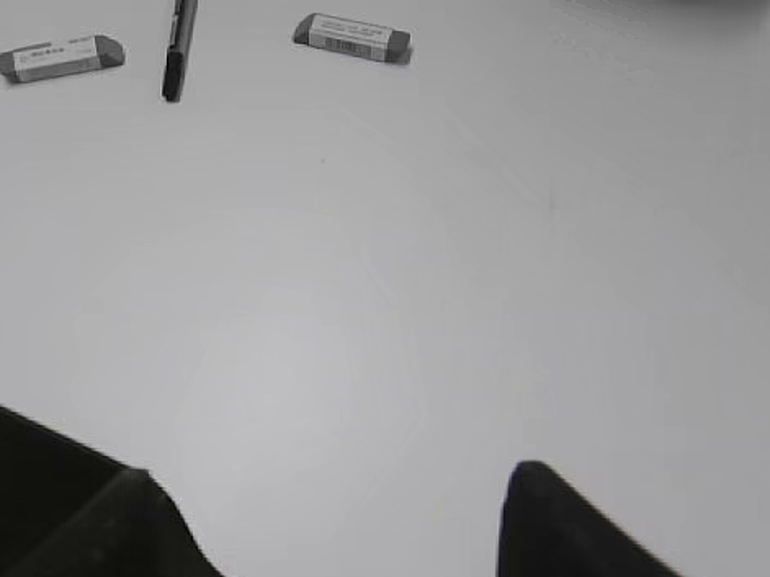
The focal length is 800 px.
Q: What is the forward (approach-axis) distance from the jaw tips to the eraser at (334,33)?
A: Approximately 37.2 centimeters
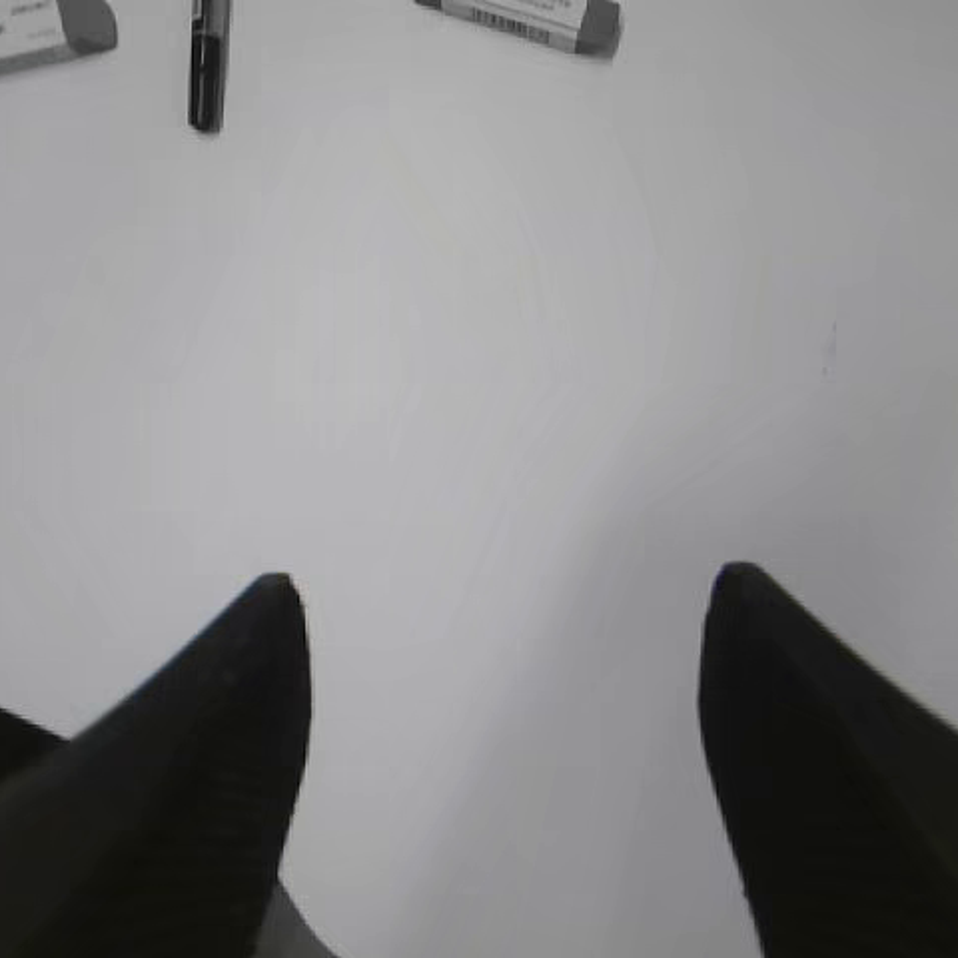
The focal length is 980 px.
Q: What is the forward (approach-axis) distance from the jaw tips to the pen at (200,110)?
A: Approximately 22.2 centimeters
